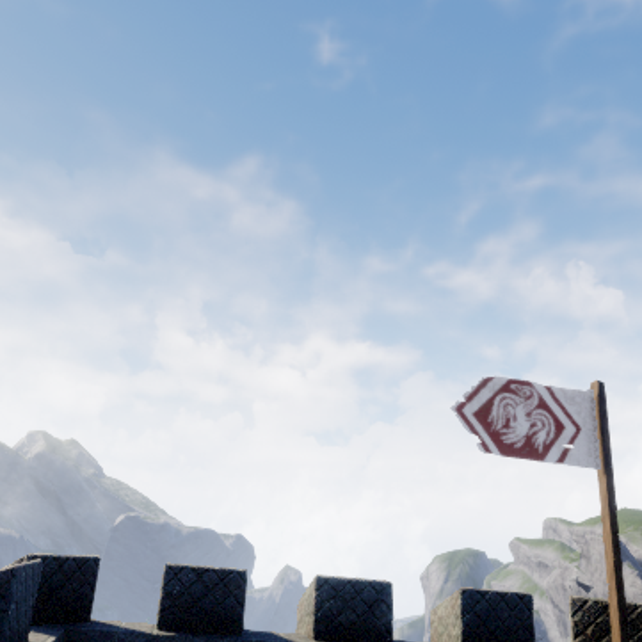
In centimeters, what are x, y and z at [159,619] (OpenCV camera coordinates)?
(-256, 474, 844)

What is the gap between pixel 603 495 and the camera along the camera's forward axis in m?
10.3

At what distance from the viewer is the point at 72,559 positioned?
842cm

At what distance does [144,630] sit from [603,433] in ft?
28.0

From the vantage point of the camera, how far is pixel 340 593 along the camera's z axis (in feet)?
30.5

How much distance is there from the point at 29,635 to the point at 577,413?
9579 mm

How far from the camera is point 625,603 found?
379 inches

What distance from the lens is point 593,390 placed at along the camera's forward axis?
1101 cm

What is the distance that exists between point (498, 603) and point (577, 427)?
340cm

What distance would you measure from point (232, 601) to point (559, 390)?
687 cm

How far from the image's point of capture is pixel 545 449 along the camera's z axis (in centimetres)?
1028

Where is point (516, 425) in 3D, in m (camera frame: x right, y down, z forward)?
(3.37, 1.93, 10.26)

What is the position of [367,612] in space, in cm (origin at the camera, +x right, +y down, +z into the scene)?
(73, 491, 928)

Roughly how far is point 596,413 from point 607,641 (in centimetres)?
395

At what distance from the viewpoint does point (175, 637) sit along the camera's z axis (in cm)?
818

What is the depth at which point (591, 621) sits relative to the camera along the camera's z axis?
10.4 m

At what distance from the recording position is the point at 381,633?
363 inches
